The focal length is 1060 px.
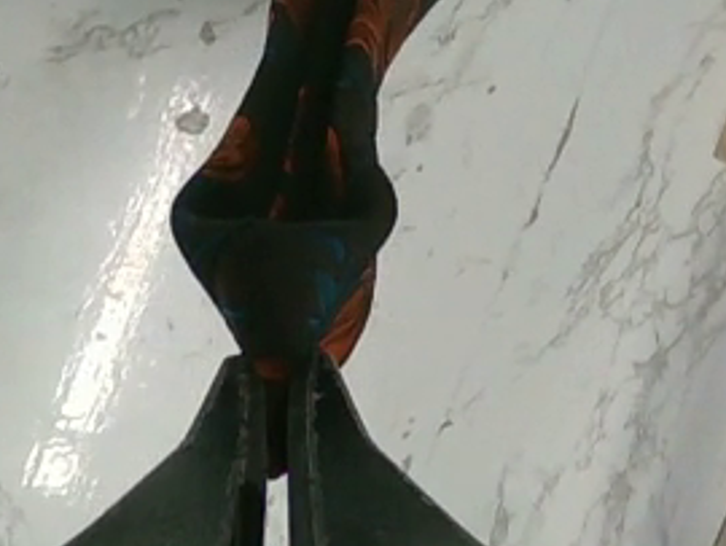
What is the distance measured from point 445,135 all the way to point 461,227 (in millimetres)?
39

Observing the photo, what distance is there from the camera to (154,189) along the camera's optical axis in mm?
293

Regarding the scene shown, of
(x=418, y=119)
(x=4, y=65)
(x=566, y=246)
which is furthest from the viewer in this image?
(x=566, y=246)

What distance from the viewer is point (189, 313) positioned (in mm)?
316

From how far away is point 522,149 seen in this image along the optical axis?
15.88 inches

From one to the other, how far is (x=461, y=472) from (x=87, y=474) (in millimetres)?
184

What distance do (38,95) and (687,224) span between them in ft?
1.125

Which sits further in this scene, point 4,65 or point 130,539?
point 4,65

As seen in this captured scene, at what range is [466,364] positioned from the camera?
423mm

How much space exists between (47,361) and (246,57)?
10.3 centimetres

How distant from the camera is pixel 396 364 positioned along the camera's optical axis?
393mm

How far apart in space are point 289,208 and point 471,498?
0.316 m

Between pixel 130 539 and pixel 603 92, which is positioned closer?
pixel 130 539

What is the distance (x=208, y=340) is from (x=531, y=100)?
15.7cm

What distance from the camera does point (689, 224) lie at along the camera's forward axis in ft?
1.677

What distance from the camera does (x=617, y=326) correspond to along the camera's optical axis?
496 millimetres

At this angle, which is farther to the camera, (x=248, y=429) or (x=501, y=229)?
(x=501, y=229)

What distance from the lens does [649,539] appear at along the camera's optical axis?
592 millimetres

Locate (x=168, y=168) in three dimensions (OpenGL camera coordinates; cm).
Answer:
(-5.5, 3.0, -29.3)

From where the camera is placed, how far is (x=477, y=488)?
45.7 centimetres

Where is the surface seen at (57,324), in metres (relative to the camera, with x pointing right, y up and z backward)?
(-0.084, -0.014, -0.286)

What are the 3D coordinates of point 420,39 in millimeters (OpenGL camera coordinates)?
(19, 77, -346)

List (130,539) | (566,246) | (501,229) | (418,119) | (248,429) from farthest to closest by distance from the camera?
(566,246) > (501,229) > (418,119) > (248,429) > (130,539)
